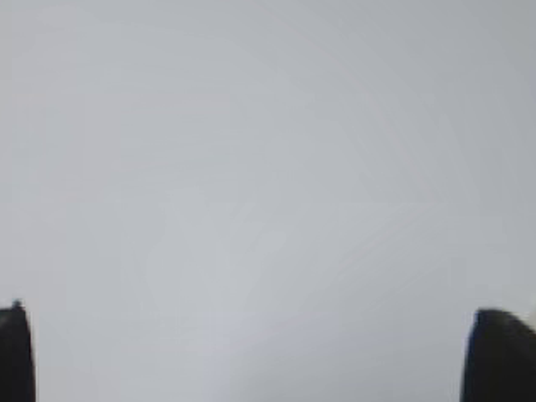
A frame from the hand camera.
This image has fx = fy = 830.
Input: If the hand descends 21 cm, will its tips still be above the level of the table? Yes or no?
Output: yes
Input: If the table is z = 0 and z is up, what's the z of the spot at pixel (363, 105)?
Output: 0.0 cm
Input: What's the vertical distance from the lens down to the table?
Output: 47.4 cm
